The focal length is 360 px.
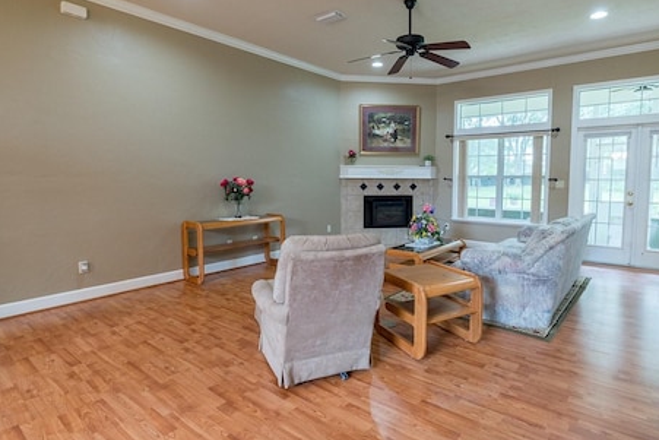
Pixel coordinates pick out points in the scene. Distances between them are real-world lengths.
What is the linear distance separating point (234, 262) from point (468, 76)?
195 inches

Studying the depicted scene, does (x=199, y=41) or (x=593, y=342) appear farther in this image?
(x=199, y=41)

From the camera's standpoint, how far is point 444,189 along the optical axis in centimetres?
655

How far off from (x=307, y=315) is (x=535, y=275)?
1.97m

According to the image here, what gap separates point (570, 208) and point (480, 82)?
2.61 meters

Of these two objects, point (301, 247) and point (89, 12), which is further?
point (89, 12)

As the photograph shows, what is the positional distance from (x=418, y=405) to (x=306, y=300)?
0.90m

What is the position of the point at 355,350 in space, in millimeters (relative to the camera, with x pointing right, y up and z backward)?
(198, -865, -2445)

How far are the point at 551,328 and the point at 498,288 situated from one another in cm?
55

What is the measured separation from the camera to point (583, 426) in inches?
71.7

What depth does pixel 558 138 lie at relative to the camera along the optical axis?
17.0 ft

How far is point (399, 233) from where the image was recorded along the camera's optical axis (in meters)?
6.69

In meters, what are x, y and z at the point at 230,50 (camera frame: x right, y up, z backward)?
(-1.31, 2.33, -5.06)

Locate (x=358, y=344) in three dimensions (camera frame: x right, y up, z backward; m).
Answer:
(0.22, -0.83, -2.44)

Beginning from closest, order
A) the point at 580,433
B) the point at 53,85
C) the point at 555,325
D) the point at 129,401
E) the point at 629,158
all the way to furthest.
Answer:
the point at 580,433 < the point at 129,401 < the point at 555,325 < the point at 53,85 < the point at 629,158

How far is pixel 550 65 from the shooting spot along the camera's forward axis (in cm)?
515

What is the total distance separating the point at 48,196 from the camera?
3858 mm

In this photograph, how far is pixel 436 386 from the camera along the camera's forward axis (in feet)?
7.43

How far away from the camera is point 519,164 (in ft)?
18.6

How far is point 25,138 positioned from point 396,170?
490 cm

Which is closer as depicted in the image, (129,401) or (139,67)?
(129,401)

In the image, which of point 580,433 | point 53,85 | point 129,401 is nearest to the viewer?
point 580,433

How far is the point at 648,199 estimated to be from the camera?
4.55 m
